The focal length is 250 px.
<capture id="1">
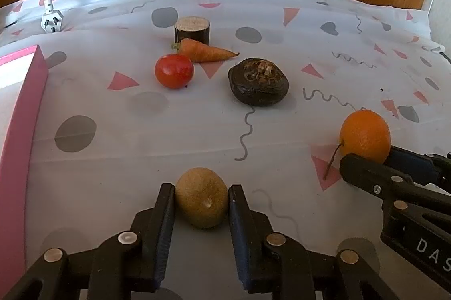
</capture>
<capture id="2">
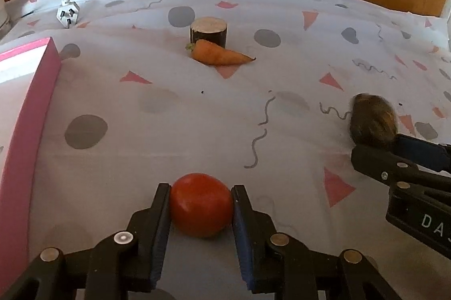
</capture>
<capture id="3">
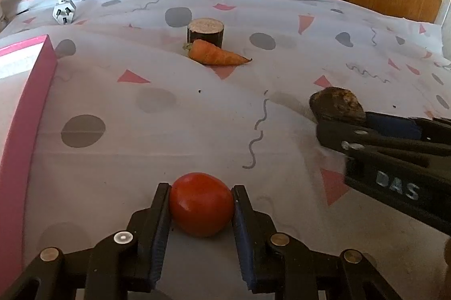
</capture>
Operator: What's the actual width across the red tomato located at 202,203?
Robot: That'd be about 2.8 cm.
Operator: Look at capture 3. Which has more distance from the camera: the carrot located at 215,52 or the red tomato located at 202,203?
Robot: My answer is the carrot.
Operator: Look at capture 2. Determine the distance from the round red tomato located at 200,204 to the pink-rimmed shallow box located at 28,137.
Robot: They're about 11.0 cm apart.
